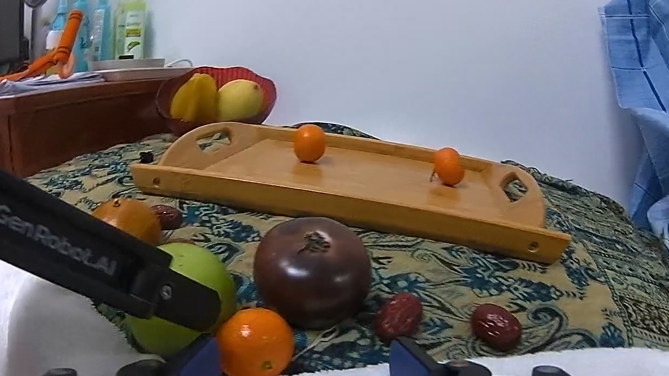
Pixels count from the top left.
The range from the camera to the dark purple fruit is 21 cm.
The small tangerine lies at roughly 17 cm from the camera.
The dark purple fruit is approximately 6 cm in width.
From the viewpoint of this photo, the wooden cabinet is 51 cm away.
